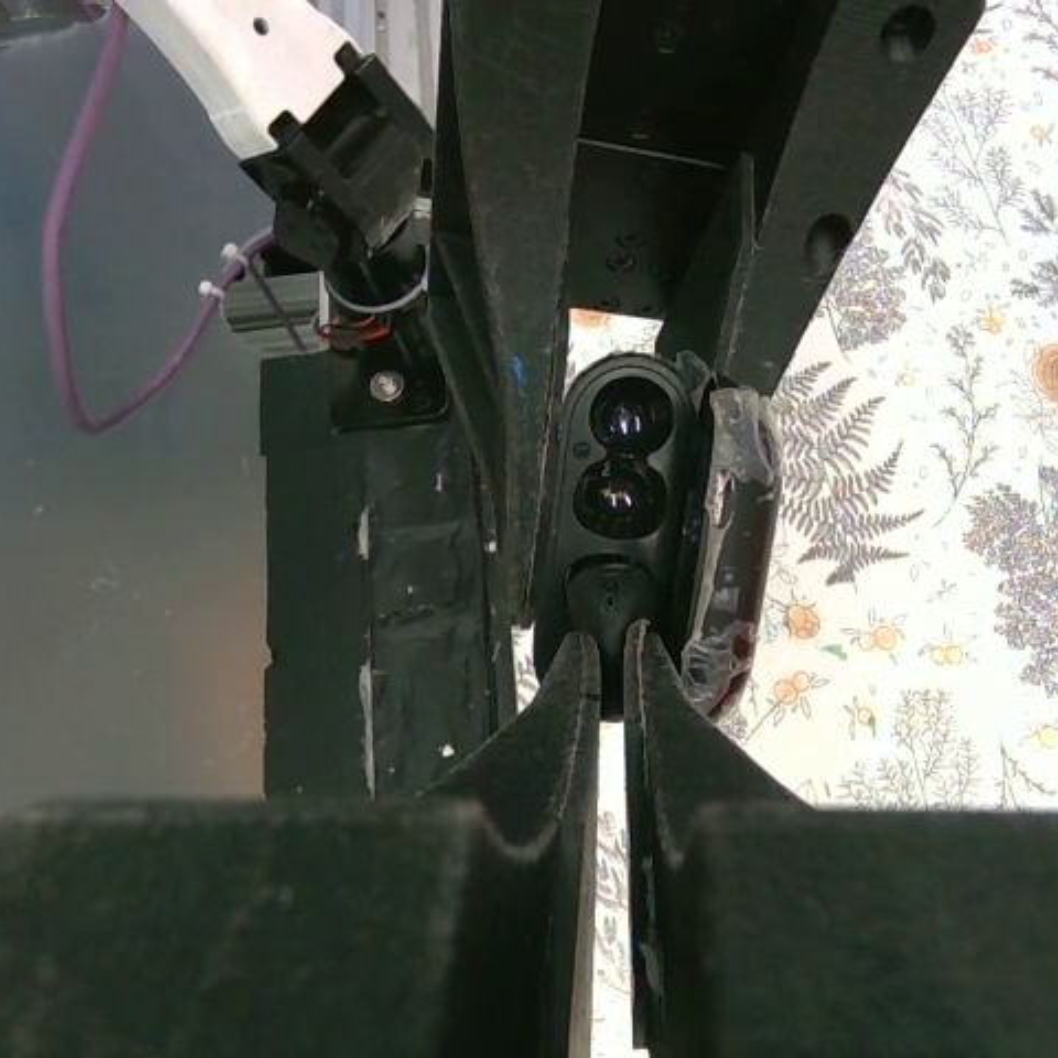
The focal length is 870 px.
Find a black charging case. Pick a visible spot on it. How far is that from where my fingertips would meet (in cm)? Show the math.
Where the fingertips would meet: at (616, 650), depth ≈ 14.9 cm
Black charging case: at (629, 474), depth ≈ 15.5 cm
Forward = object depth - fingertip depth = 15.5 - 14.9 = 0.6 cm
Right of the fingertips ≈ 0.2 cm
Down from the fingertips ≈ -3.0 cm
Distance = √(forward² + right² + down²) = √(0.6² + 0.2² + (-3.0)²) = 3.1 cm
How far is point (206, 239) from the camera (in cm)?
55.0
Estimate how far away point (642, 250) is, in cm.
18.4
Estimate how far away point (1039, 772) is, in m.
0.434
